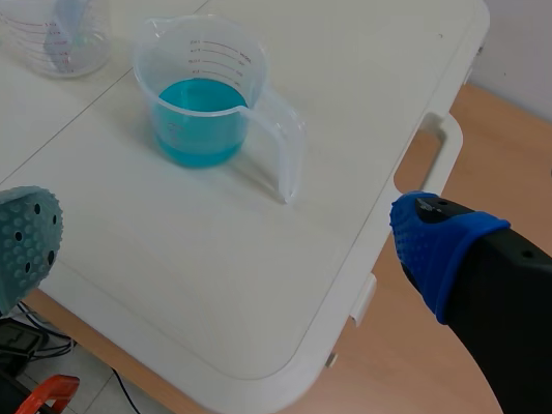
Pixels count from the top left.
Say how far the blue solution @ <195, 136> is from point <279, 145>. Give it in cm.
6.2 cm
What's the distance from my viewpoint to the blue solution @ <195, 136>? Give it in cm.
29.2 cm
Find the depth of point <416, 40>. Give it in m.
0.440 m
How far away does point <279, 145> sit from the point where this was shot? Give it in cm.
28.3 cm
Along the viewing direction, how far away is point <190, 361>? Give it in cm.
26.7 cm
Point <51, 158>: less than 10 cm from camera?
nope
